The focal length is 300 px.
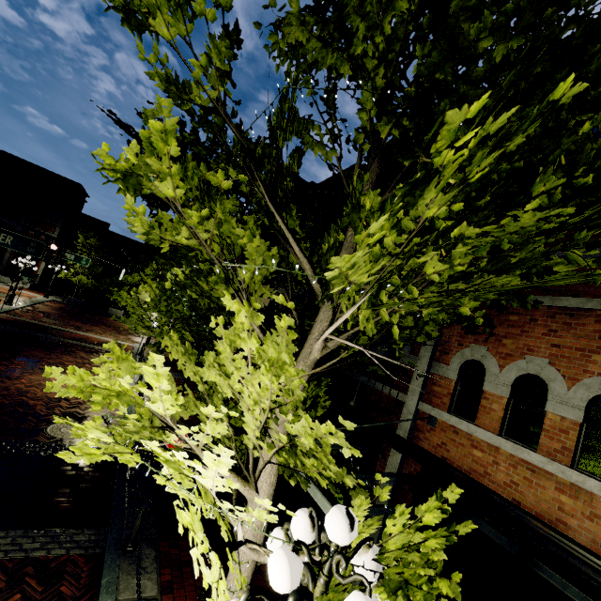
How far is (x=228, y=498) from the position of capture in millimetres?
8094

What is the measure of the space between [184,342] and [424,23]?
9.20m

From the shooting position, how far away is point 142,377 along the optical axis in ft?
43.9

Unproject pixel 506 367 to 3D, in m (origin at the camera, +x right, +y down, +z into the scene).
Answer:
(3.65, 1.19, 5.33)

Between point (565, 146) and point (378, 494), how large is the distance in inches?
122

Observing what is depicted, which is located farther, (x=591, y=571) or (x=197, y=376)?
(x=591, y=571)

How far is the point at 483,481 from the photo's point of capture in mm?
5078

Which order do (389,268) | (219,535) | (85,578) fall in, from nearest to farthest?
1. (389,268)
2. (85,578)
3. (219,535)

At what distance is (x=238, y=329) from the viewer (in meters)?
2.77

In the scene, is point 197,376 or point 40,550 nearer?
point 197,376

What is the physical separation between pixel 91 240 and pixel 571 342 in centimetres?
3660

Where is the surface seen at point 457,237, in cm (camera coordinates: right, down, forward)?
(115, -46, 219)

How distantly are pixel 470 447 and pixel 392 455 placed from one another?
169cm

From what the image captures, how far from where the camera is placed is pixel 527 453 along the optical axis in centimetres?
464

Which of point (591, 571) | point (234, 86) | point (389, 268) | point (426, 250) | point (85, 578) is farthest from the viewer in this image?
point (85, 578)

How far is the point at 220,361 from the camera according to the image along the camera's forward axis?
312 cm

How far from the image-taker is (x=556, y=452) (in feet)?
14.5

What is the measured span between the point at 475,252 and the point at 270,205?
202 centimetres

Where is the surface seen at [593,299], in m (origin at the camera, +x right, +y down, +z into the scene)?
(4.46, -0.02, 4.58)

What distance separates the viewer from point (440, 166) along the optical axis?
3.30ft

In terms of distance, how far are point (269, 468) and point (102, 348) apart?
19151 mm

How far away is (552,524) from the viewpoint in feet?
13.8
